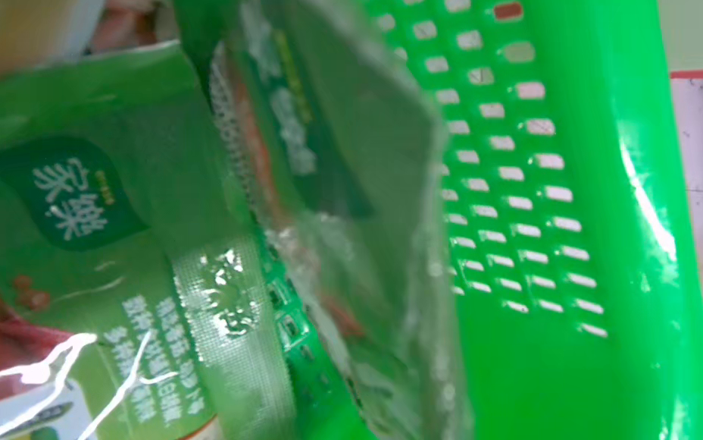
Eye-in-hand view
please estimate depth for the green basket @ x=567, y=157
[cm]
About 9.4 centimetres
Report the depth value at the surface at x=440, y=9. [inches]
About 3.9 inches
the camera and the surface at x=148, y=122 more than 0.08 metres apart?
Yes
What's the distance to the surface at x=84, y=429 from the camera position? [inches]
About 5.3 inches
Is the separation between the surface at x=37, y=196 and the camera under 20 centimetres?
Yes
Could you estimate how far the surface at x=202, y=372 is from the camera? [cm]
About 14.6 centimetres
